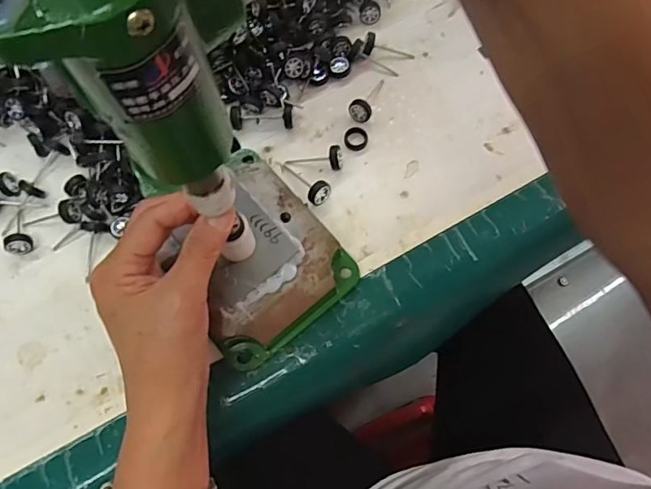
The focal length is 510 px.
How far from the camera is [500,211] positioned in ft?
1.349

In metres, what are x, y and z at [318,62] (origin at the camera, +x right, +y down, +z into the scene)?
(-0.006, -0.160, 0.449)

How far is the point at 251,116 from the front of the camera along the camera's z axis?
44.0 centimetres

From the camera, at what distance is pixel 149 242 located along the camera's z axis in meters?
0.289

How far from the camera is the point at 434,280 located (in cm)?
39.6

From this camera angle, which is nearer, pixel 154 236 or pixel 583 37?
pixel 583 37

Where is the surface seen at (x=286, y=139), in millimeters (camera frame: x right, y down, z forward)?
(-33, -90, 439)

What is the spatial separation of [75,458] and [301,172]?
268 millimetres

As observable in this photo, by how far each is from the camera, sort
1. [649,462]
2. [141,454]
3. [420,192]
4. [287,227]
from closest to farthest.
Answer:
[141,454] → [287,227] → [420,192] → [649,462]

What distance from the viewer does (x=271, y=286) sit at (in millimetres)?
359

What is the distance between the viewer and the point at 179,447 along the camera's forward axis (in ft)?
0.923

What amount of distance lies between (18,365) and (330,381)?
0.232 meters

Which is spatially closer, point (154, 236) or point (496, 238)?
point (154, 236)

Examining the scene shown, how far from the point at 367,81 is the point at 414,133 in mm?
66

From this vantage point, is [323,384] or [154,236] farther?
[323,384]

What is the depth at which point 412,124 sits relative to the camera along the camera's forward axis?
441 mm

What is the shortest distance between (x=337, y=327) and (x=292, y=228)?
81 millimetres

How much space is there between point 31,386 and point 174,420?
161 mm

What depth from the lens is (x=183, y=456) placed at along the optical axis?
0.285 metres

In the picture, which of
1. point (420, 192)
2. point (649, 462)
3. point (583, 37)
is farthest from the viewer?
point (649, 462)

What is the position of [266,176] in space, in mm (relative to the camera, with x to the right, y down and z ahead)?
(-45, -52, 392)

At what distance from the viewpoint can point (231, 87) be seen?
44.5 cm

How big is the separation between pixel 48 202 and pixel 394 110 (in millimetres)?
304
